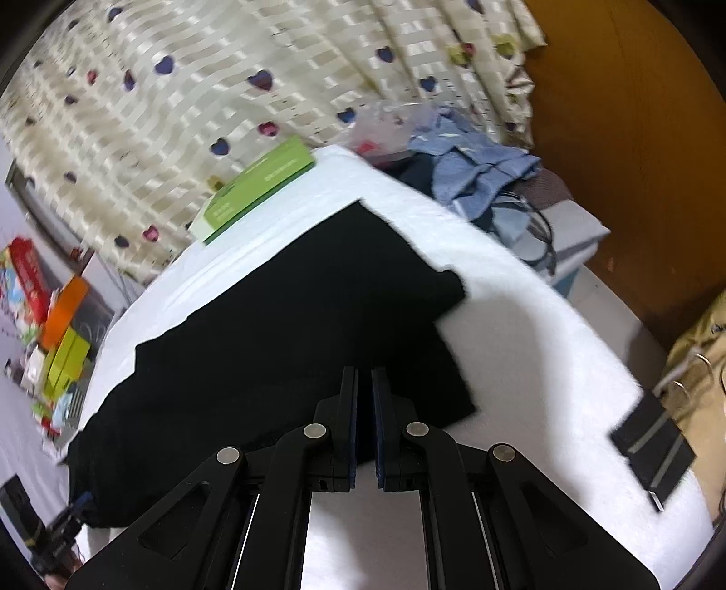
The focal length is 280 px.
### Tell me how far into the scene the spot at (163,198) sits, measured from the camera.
I'd say 51.5 cm.

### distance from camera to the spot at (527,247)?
Roughly 46.6 cm from the viewpoint.

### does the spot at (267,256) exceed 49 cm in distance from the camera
No

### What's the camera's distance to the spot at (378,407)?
That's 8.5 cm.

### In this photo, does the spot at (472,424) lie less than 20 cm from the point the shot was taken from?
Yes

